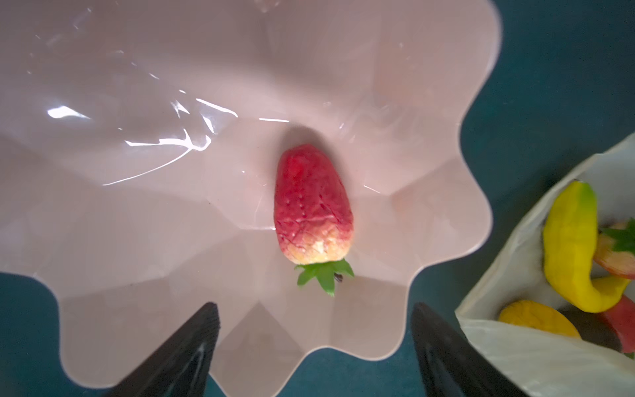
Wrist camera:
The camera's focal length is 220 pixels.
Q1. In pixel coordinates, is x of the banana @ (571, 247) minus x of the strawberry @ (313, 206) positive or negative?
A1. Positive.

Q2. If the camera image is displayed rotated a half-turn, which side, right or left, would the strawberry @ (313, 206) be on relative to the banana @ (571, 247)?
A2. Right.

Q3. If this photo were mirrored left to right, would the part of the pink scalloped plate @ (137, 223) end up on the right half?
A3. Yes.

